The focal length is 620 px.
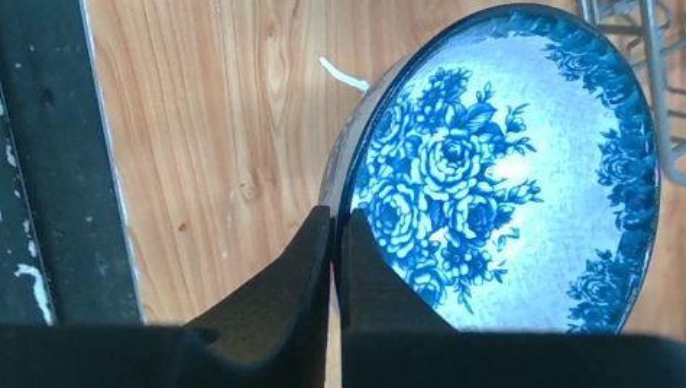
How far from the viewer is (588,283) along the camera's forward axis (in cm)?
20.5

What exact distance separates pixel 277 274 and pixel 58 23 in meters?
0.188

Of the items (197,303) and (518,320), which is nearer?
(518,320)

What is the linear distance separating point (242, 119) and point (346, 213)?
6.00 inches

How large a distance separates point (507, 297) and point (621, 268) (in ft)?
0.126

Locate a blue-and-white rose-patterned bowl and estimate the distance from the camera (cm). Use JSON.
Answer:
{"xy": [502, 171], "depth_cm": 20.1}

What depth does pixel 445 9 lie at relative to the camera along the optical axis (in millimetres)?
309

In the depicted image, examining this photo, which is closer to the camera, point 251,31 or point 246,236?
point 251,31

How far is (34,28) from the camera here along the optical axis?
236 millimetres

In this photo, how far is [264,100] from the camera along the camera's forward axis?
0.279 metres

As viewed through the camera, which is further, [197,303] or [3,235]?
[197,303]

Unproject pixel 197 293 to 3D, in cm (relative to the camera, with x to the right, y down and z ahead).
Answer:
(-6.6, 4.4, 29.0)

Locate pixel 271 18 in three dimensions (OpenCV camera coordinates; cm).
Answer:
(-3.2, -7.8, 27.0)

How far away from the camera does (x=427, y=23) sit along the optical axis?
1.007 ft

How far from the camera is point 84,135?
254 mm

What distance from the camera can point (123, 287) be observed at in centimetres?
27.8

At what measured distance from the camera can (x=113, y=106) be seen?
0.252 meters

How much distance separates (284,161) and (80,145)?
0.288 ft
